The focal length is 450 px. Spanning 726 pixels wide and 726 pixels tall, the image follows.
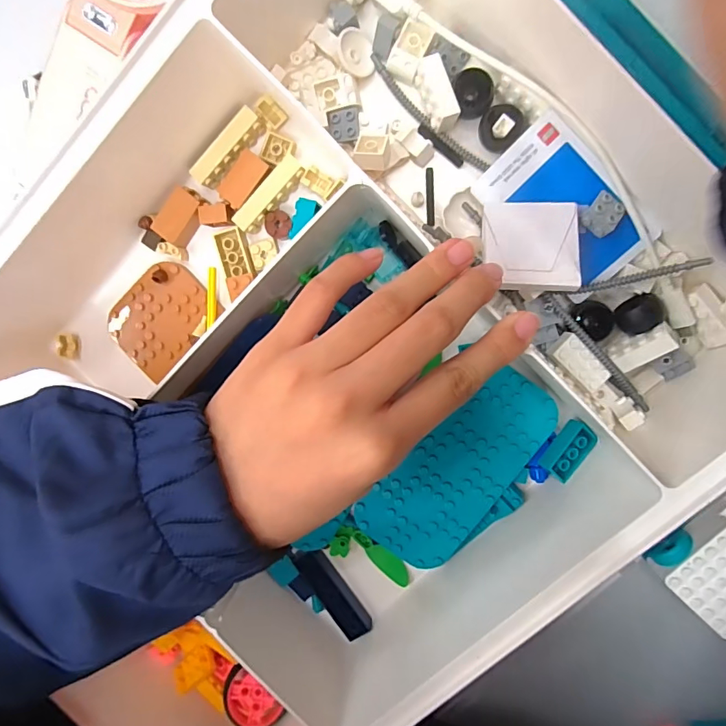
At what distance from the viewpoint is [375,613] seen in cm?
29.4

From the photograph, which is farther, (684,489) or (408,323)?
(684,489)

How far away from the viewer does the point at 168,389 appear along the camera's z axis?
21.3 cm

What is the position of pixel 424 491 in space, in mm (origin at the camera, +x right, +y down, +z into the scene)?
(35, 73, 260)

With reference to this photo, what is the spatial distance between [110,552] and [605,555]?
0.198 m

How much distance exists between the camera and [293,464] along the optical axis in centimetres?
16.1

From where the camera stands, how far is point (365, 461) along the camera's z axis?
15.6 cm

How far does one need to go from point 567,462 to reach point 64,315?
0.308 metres

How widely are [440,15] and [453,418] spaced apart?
21.2 cm

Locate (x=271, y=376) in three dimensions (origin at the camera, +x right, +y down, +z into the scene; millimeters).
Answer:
(-34, 5, 167)

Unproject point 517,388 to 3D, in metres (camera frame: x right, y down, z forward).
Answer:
(0.085, 0.014, 0.247)

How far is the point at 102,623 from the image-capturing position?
0.172m

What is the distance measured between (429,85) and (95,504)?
23.9 cm

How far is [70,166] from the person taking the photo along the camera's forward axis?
201mm

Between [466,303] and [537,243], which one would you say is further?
[537,243]

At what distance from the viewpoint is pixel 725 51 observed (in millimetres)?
116

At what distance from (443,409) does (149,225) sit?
197 mm

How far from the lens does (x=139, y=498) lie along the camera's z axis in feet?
0.528

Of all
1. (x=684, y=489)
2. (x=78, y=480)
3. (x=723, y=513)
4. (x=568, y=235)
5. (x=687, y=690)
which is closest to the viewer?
(x=78, y=480)

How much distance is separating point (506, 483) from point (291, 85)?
0.252m

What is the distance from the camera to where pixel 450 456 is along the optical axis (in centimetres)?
25.6

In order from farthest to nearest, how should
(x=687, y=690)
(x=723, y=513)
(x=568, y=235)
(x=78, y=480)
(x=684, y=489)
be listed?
1. (x=687, y=690)
2. (x=723, y=513)
3. (x=568, y=235)
4. (x=684, y=489)
5. (x=78, y=480)

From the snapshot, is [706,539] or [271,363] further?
[706,539]
